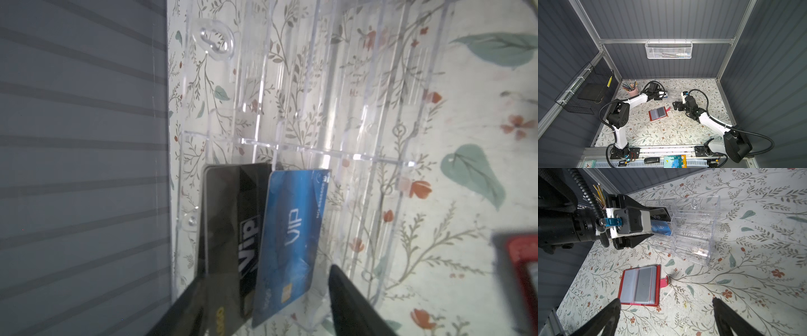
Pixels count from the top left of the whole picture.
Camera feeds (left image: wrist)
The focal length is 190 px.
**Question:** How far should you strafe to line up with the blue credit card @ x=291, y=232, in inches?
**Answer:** Just about 0.5 inches to the right.

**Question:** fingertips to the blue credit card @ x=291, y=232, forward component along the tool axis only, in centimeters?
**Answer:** Approximately 2.0 centimeters.

